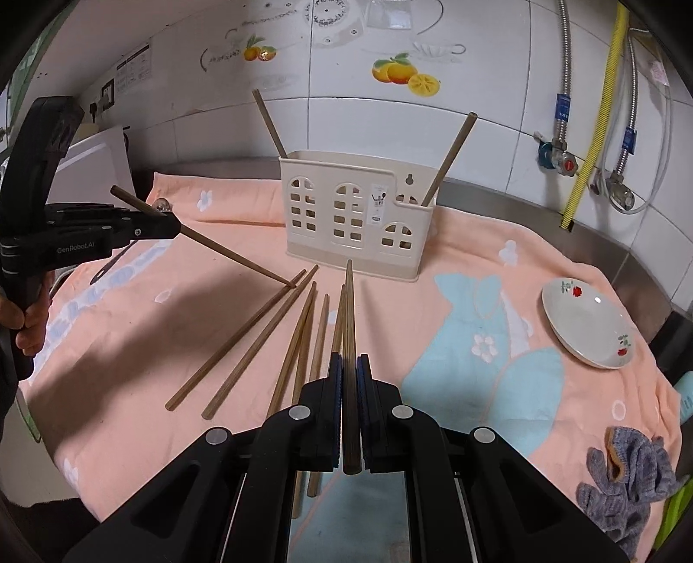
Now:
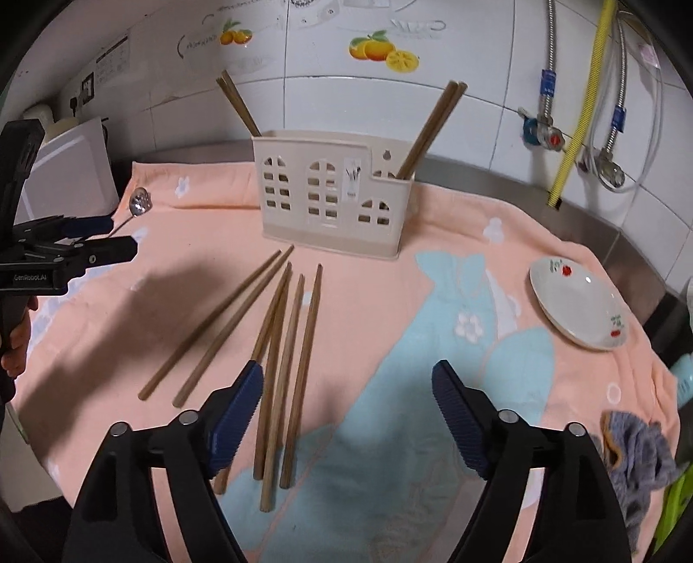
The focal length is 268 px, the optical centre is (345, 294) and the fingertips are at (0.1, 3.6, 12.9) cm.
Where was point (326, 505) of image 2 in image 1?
[350, 513]
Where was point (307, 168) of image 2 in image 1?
[334, 192]
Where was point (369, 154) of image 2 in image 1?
[395, 180]
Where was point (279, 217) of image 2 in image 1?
[304, 237]
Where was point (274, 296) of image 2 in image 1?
[302, 314]
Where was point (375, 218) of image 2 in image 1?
[398, 242]
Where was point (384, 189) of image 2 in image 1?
[407, 214]
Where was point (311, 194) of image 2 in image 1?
[337, 217]
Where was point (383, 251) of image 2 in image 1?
[404, 273]
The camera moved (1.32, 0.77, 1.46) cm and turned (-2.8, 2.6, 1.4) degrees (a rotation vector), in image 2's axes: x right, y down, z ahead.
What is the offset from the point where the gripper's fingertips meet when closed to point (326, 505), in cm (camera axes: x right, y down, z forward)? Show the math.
In image 1: (350, 513)
Lens distortion: too large to triangulate
Depth by eye ≈ 13.7 cm
Right of the camera ≈ -1.3 cm
Down from the camera ≈ 14.1 cm
From the fingertips = (right, down, depth) − fingertips = (-1.3, 14.1, 13.7) − (0.1, 3.6, 12.9) = (-1.4, 10.5, 0.8) cm
Between the fingers? no
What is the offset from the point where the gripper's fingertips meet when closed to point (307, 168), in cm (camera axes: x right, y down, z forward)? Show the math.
In image 1: (334, 192)
Lens distortion: too large to triangulate
Depth by eye ≈ 27.2 cm
Right of the camera ≈ -4.3 cm
Down from the camera ≈ -14.0 cm
From the fingertips = (right, down, depth) − fingertips = (-4.3, -14.0, 27.2) − (0.1, 3.6, 12.9) = (-4.4, -17.6, 14.3) cm
Between the fingers? no
